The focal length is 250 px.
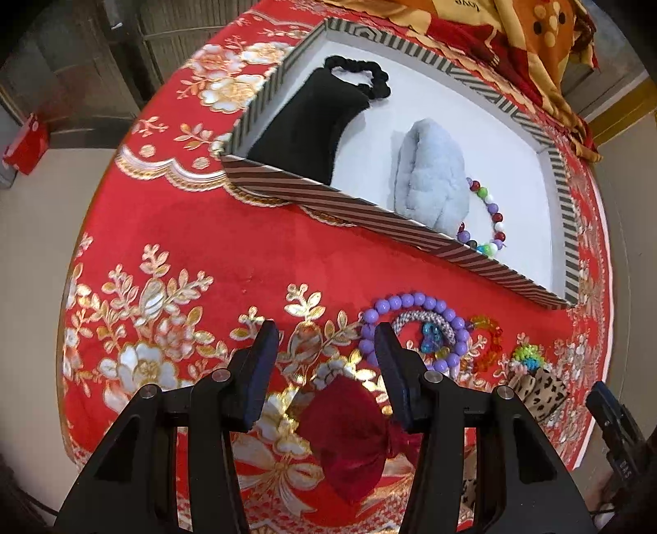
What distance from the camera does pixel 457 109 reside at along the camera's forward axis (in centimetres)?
21.2

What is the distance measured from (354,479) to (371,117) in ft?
0.87

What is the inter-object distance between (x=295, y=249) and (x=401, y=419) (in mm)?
116

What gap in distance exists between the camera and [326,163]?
0.476 feet

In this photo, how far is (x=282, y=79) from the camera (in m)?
0.16

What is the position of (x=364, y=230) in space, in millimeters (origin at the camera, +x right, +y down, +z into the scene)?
(26, -26, 168)

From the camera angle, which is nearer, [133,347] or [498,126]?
[133,347]

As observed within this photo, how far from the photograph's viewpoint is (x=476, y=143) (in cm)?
20.6

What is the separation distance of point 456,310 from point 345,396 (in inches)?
4.09

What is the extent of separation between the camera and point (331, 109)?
144 millimetres

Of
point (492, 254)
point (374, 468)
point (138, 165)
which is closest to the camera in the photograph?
point (374, 468)

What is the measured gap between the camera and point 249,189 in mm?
160

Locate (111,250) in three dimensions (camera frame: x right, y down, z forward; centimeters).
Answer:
(-15.0, -1.3, 13.1)

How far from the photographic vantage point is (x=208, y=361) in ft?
0.45

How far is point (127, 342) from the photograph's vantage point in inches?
5.01

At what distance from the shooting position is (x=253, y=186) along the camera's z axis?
151 millimetres

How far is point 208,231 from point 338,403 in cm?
13.2

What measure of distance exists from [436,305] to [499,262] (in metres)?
0.05

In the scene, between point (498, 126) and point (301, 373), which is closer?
point (301, 373)

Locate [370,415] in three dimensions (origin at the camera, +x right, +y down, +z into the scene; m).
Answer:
(0.027, 0.086, 0.129)

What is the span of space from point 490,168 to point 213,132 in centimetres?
25.8

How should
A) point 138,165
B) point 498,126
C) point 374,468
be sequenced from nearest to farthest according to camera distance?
point 374,468 → point 138,165 → point 498,126
